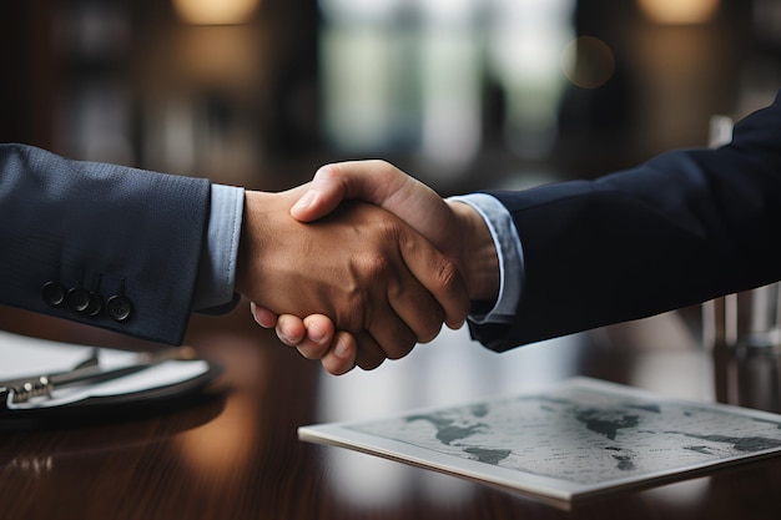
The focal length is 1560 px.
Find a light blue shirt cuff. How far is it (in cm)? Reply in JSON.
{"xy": [504, 255], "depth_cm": 120.4}
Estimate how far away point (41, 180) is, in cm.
112.6
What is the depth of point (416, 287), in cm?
122.1
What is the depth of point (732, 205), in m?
1.225
